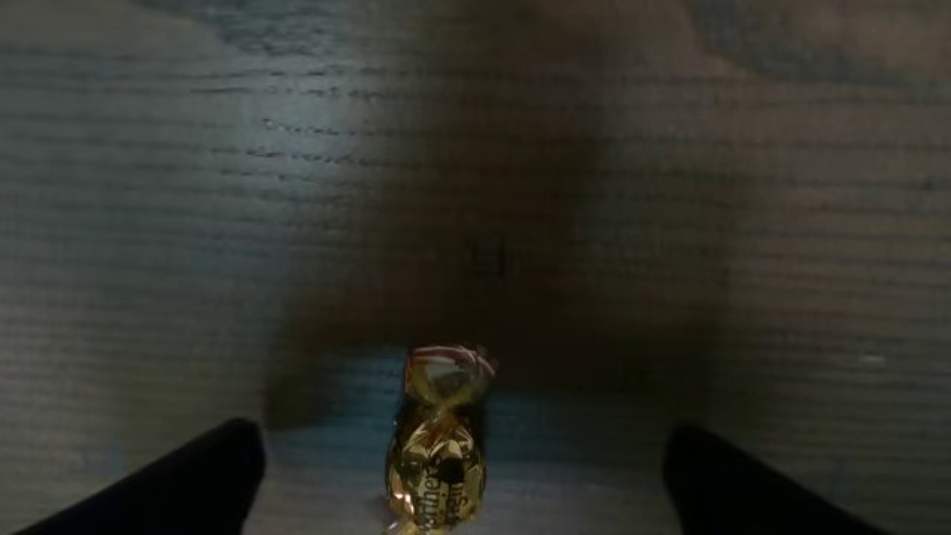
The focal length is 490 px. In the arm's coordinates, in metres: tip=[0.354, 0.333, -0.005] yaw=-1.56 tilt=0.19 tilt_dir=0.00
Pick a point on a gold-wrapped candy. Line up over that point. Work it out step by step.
Gold-wrapped candy: at (442, 440)
Where the gripper would land: (474, 416)
Error right in the picture ≈ -0.006 m
Error up in the picture ≈ 0.000 m
Picture right, in the arm's axes = (cos(yaw), sin(yaw)) = (cos(-1.56), sin(-1.56)) = (0.011, -1.000)
Picture up, in the arm's axes = (-sin(yaw), cos(yaw)) = (1.000, 0.011)
Move = error right * picture right + error up * picture up = -0.006 * (0.011, -1.000) + 0.000 * (1.000, 0.011) = (0.000, 0.006) m
Target = tip + move = (0.354, 0.333) + (0.000, 0.006) = (0.354, 0.339) m
Distance to move = sqrt(0.000^2 + 0.006^2) = 0.006 m
Already lined up (within 0.02 m)? 0.006 < 0.02, so yes
